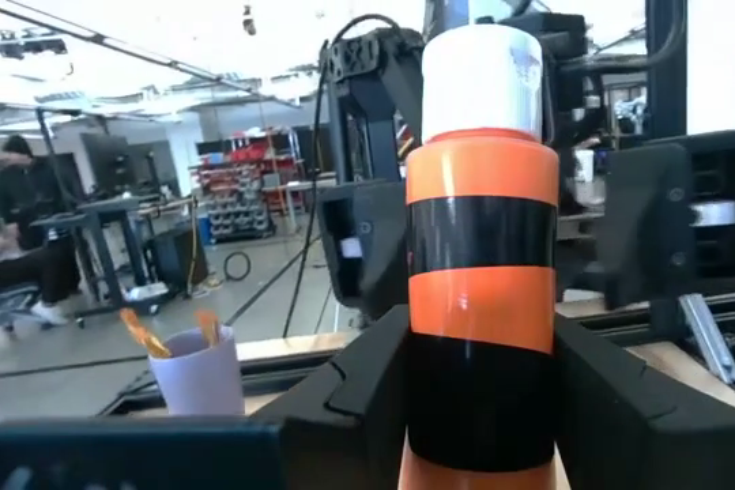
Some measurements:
Quick sanity check: is the white cap closer than 4 centimeters to the end effector tips? (yes/no)
Answer: no
